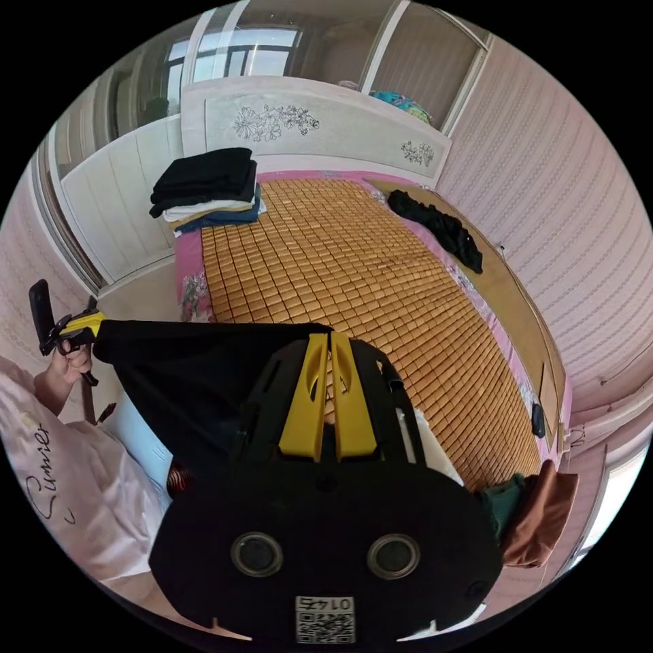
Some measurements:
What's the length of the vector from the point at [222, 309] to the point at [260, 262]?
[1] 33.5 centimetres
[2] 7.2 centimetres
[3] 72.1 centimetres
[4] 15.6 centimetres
4

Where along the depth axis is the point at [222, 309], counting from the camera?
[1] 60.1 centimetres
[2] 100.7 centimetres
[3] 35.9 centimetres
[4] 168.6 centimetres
3

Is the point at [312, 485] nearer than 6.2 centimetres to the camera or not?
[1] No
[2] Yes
2

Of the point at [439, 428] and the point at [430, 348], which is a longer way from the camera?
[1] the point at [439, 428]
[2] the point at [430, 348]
2

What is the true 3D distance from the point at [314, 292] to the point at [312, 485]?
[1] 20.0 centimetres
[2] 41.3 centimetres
2

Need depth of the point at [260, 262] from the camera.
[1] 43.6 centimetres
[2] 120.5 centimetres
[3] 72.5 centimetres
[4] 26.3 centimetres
1

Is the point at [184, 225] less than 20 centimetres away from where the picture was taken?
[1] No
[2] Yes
1

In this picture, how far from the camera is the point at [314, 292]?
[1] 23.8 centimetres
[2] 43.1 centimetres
2

